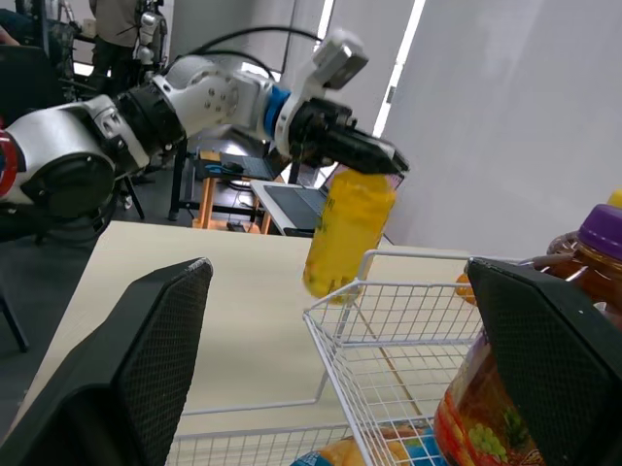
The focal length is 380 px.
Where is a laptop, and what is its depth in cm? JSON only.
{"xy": [301, 203], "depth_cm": 122.0}
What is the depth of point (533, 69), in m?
0.86
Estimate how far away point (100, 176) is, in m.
0.31
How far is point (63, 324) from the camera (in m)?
0.42
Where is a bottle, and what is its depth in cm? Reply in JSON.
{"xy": [362, 199], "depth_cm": 33.1}
